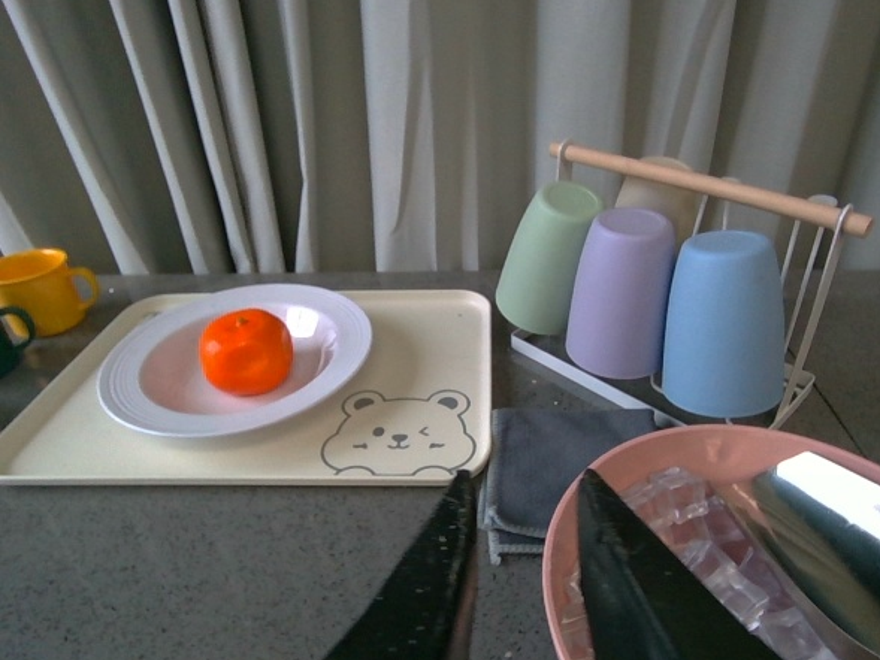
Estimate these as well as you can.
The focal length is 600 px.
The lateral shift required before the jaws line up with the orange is 193 millimetres to the left.
